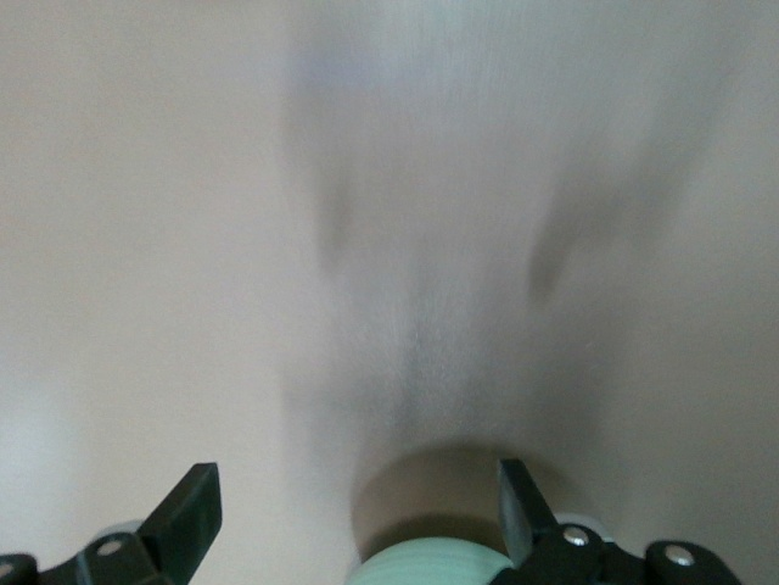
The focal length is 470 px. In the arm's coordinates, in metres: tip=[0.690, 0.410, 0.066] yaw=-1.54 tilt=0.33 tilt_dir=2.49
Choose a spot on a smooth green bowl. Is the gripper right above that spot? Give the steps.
Smooth green bowl: pixel (422, 561)
Going straight down, the gripper lands at: (397, 370)
Offset right in the image ≈ 0.018 m
Offset up in the image ≈ -0.083 m
Image right, in the arm's axes = (cos(yaw), sin(yaw)) = (cos(-1.54), sin(-1.54)) = (0.031, -1.000)
Image up, in the arm's axes = (-sin(yaw), cos(yaw)) = (1.000, 0.031)
Move = offset right * image right + offset up * image up = 0.018 * (0.031, -1.000) + (-0.083) * (1.000, 0.031) = (-0.082, -0.021) m
Target = tip + move = (0.690, 0.410) + (-0.082, -0.021) = (0.608, 0.389) m
Length of the move = sqrt((-0.082)^2 + (-0.021)^2) = 0.085 m
Lined up (within 0.02 m)? 0.085 >= 0.02, so no
